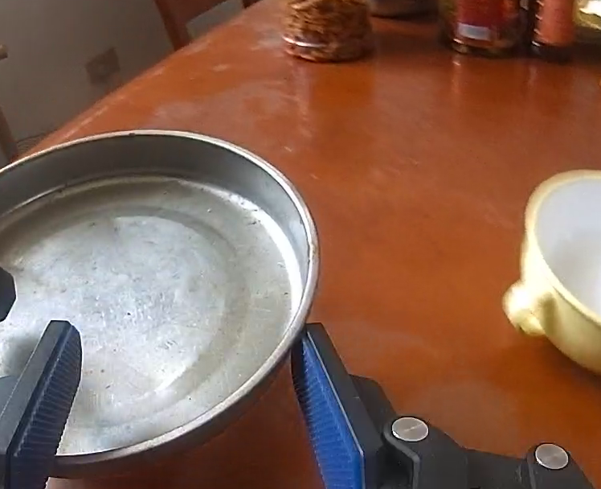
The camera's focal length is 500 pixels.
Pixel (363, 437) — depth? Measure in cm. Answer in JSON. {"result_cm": 8.4}
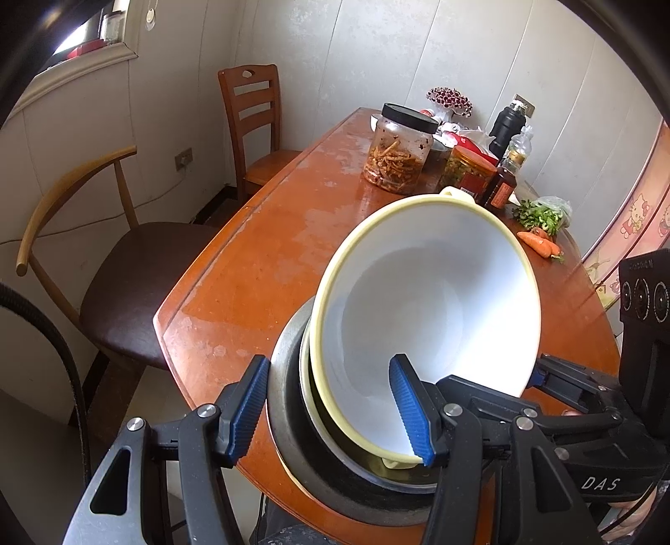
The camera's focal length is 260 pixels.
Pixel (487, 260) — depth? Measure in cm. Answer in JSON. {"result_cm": 11.3}
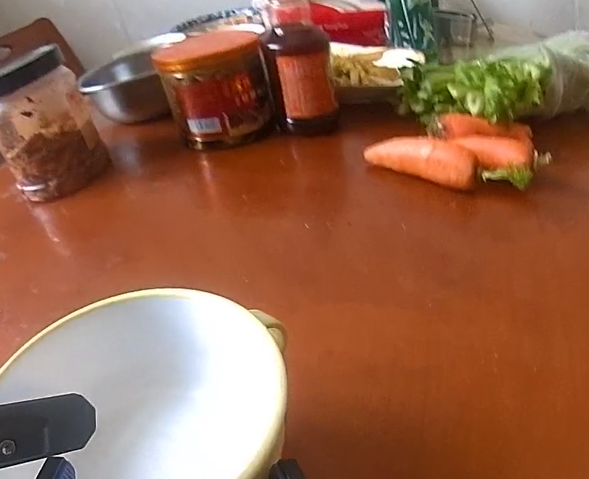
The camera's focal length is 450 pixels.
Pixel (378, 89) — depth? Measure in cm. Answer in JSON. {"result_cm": 43.5}
